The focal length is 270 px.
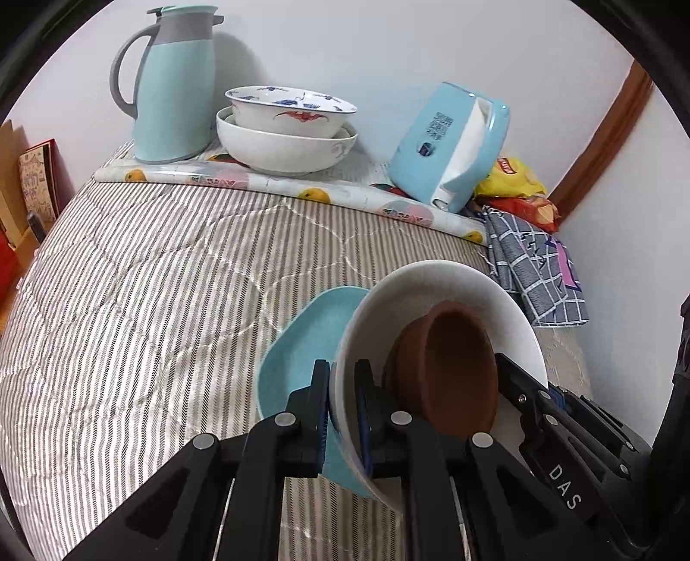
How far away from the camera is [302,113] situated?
9.05 inches

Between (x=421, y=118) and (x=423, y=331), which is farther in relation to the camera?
(x=421, y=118)

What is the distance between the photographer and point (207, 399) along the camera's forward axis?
167mm

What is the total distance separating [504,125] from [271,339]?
0.35m

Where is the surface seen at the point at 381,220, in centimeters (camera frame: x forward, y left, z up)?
(33.3, -5.4, 10.4)

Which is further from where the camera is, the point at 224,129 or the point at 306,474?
the point at 224,129

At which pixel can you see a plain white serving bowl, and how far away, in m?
[284,149], 0.249 m

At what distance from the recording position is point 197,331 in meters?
0.19

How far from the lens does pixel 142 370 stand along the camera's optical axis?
160 millimetres

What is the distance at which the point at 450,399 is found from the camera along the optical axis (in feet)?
0.39

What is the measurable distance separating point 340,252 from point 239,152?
168 mm

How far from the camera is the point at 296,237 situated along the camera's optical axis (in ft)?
0.91

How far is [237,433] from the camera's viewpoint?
162mm

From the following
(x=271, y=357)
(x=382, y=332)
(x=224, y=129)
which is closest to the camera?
(x=382, y=332)

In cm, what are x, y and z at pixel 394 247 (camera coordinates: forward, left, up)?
(31.4, -6.6, 6.4)

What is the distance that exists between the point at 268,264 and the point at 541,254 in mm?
431

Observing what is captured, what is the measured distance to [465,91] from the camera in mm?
244

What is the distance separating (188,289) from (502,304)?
24.0cm
